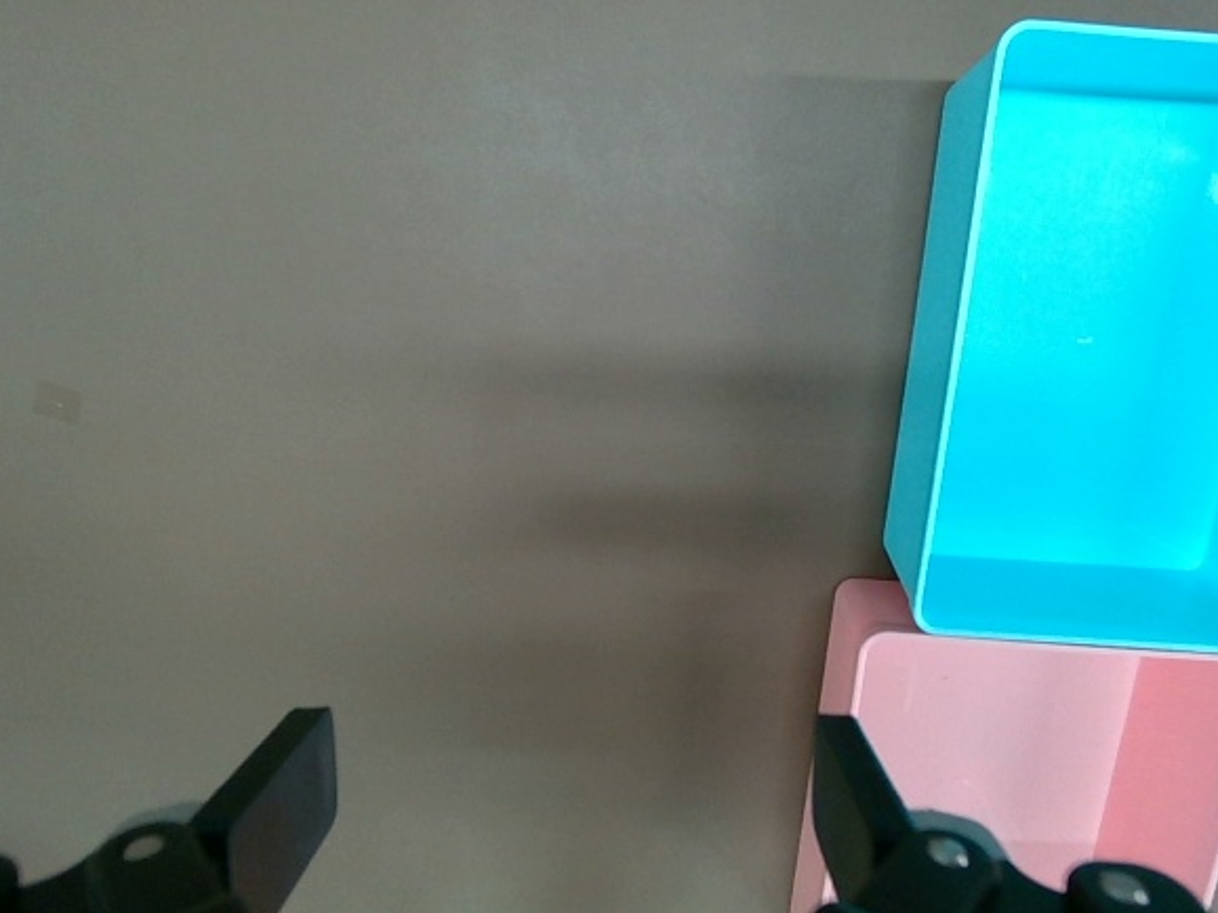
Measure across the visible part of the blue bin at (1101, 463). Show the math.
Real span ≈ 32.4 cm
Edges: (1091, 643), (1132, 28)
Apparent span = √((1132 - 1091)² + (643 - 28)²) = 616 px
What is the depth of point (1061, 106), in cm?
48.2
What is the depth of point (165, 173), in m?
0.50
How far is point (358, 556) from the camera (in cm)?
55.9
